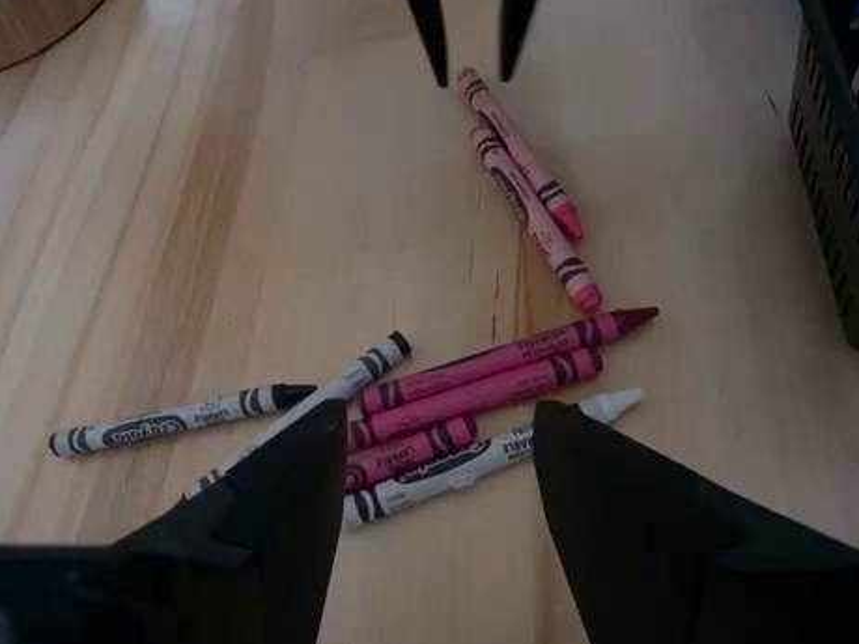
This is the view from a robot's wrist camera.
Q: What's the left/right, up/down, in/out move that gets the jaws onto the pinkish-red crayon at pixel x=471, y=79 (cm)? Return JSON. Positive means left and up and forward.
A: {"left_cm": -2.1, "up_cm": 6.6, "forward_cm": 16.1}
